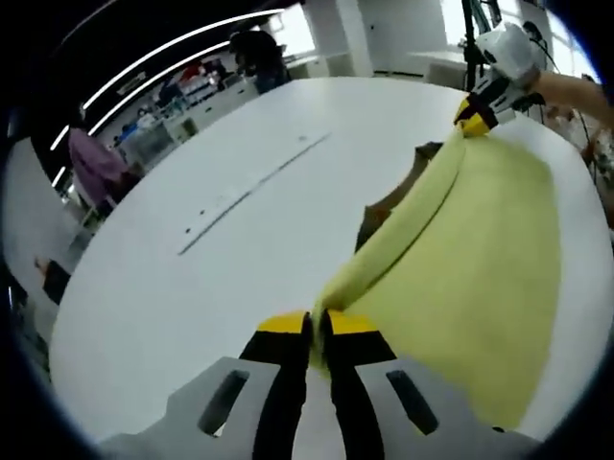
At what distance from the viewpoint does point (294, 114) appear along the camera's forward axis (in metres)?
0.414

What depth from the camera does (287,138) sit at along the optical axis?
331 mm

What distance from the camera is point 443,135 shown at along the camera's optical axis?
23.8cm

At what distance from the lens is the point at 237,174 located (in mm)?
292

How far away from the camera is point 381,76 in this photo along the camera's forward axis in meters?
3.456

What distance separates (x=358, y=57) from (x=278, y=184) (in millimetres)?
4318

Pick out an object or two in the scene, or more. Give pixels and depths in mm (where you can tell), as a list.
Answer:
- white table (192, 268): 191 mm
- pink hanging cloth (96, 163)
- pale yellow garment (470, 249): 126 mm
- person (259, 52)
- brown template (393, 196): 185 mm

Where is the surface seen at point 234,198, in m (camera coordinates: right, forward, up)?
(-0.106, 0.251, 0.034)

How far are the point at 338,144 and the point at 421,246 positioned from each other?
19.4cm

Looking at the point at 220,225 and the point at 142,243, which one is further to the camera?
the point at 142,243

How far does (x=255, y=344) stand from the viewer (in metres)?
0.075

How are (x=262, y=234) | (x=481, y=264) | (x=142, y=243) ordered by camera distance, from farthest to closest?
(x=142, y=243) → (x=262, y=234) → (x=481, y=264)

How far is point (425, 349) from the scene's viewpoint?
0.093 metres

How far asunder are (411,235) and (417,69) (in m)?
4.941

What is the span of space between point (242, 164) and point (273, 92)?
603mm

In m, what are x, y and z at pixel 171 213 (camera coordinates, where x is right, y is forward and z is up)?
(-0.246, 0.283, 0.020)

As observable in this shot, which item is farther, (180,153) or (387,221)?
(180,153)

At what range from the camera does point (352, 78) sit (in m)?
0.593
